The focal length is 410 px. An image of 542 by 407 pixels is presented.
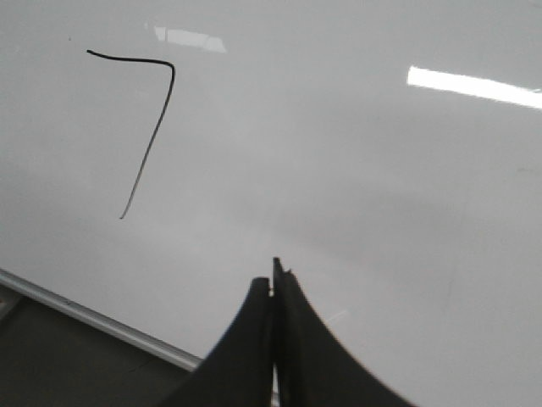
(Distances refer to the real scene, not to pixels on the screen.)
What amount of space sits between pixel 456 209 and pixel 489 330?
82 mm

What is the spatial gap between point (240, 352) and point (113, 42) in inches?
15.81

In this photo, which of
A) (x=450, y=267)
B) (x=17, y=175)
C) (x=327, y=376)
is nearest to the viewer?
(x=327, y=376)

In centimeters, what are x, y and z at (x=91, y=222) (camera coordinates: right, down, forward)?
(-17.4, 2.6, 39.5)

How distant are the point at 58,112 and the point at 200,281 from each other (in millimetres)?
243

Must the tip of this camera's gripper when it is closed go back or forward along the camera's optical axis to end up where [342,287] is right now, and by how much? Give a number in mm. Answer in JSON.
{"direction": "forward", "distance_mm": 186}

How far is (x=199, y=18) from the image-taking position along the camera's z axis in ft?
1.22

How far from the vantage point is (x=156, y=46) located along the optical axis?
1.281ft

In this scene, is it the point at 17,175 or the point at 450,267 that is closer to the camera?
the point at 450,267

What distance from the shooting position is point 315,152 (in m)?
0.32

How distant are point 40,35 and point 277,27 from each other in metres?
0.26

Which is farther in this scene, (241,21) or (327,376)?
(241,21)

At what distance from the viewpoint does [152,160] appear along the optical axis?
383 mm

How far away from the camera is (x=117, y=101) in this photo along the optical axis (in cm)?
40.9

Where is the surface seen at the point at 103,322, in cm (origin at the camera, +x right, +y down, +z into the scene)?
(-16.4, 12.3, 40.1)

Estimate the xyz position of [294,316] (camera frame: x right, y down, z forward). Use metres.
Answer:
(0.004, 0.026, 0.090)

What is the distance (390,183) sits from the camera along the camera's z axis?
0.30 metres

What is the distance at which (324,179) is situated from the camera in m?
0.32

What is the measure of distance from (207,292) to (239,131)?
0.14 meters

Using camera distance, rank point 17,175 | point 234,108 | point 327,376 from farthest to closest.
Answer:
1. point 17,175
2. point 234,108
3. point 327,376

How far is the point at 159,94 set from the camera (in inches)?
15.38

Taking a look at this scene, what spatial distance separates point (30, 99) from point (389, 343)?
423 mm

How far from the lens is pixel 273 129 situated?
0.34 m

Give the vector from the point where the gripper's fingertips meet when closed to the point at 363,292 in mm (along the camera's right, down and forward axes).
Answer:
(64, 39, 182)

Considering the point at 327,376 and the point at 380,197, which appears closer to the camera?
the point at 327,376

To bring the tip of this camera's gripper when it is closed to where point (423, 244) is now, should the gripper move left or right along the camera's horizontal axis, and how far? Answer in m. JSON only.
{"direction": "right", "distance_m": 0.101}

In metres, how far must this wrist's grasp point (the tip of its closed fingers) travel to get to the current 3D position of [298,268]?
0.20
